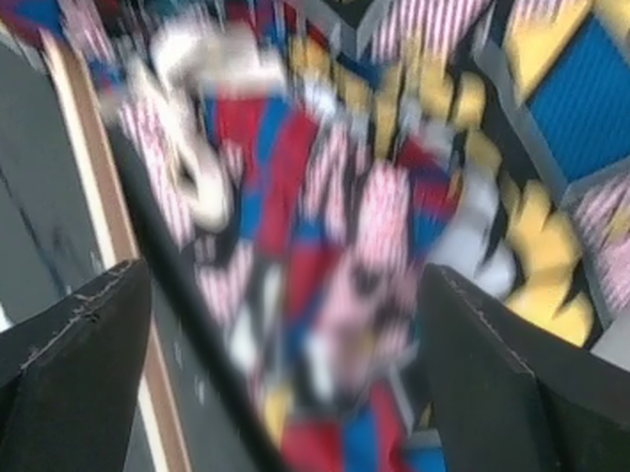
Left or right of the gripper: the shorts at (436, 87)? right
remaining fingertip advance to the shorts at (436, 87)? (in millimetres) 156
